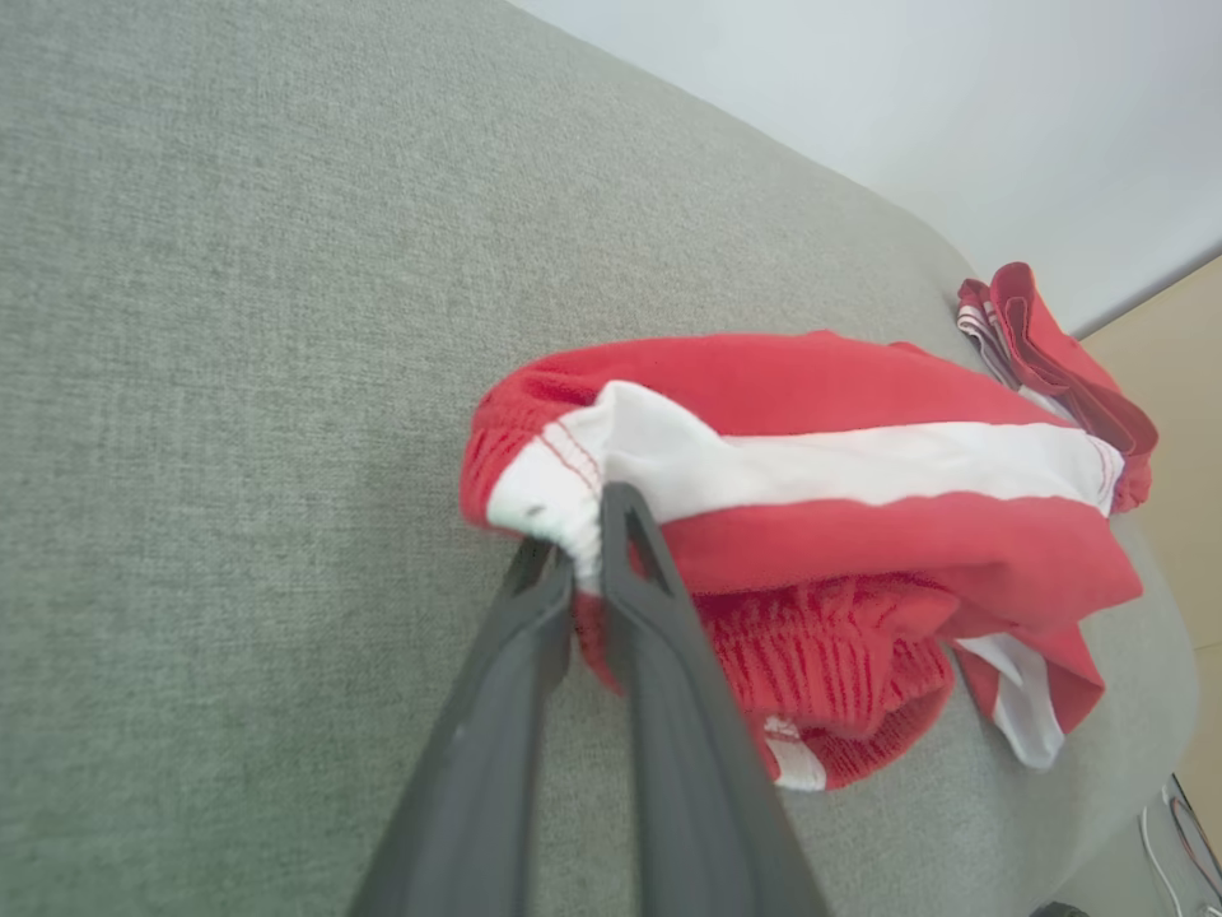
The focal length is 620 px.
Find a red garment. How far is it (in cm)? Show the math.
Location: (1053, 367)
Edges: (985, 284), (1149, 492)
Size in the image = √((1149 - 985)² + (492 - 284)²) = 265 px
Real size ≈ 17.2 cm
Depth = focal length × real size / size in the image = 620 × 17.2 / 265 = 40.2 cm
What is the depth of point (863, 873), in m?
0.19
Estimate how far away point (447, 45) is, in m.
0.25
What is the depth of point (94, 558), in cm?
11.0
